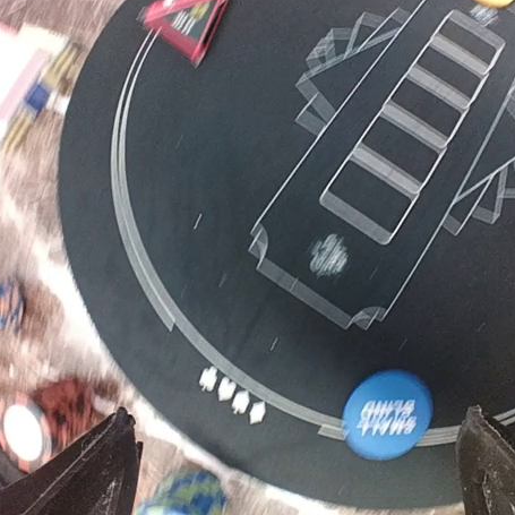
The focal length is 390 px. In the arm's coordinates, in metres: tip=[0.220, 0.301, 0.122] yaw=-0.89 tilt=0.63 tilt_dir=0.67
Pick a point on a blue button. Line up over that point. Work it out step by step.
Blue button: at (389, 410)
Going straight down, the gripper lands at: (298, 377)
Offset right in the image ≈ 0.050 m
Offset up in the image ≈ -0.018 m
Image right, in the arm's axes = (cos(yaw), sin(yaw)) = (cos(-0.89), sin(-0.89)) = (0.629, -0.777)
Image up, in the arm's axes = (-sin(yaw), cos(yaw)) = (0.777, 0.629)
Move = offset right × image right + offset up × image up = 0.050 × (0.629, -0.777) + (-0.018) × (0.777, 0.629) = (0.017, -0.050) m
Target = tip + move = (0.220, 0.301) + (0.017, -0.050) = (0.237, 0.251) m
Distance to move = √(0.017² + (-0.050)²) = 0.053 m
Lined up before the move (within 0.02 m)? 0.053 ≥ 0.02, so no
